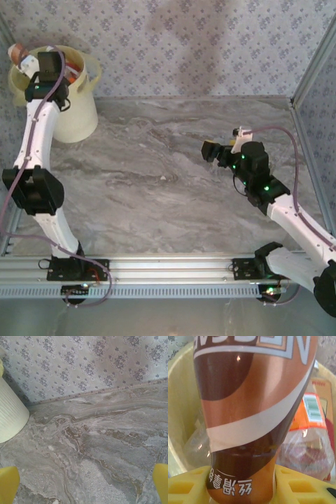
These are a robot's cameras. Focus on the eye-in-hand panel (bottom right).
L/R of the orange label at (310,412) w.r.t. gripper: right
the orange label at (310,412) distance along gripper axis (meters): 0.06
